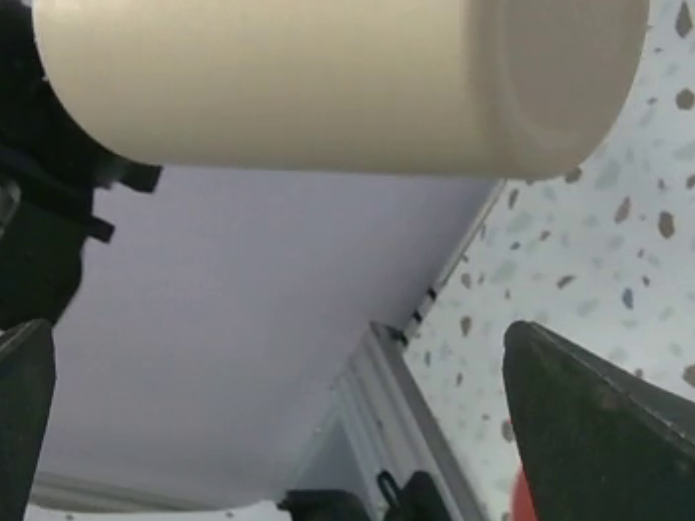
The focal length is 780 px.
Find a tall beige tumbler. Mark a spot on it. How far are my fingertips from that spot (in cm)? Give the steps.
Where the fingertips would meet: pixel (277, 339), depth ≈ 14.9 cm
Tall beige tumbler: pixel (391, 4), depth ≈ 13.2 cm
Ahead = object depth - fingertip depth = 13.2 - 14.9 = -1.7 cm
Right of the fingertips ≈ 1.9 cm
Down from the fingertips ≈ -5.9 cm
Distance = sqrt(ahead^2 + right^2 + down^2) = sqrt((-1.7)^2 + 1.9^2 + (-5.9)^2) = 6.4 cm
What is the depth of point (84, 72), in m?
0.190
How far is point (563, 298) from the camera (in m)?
0.593
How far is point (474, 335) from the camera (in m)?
0.679
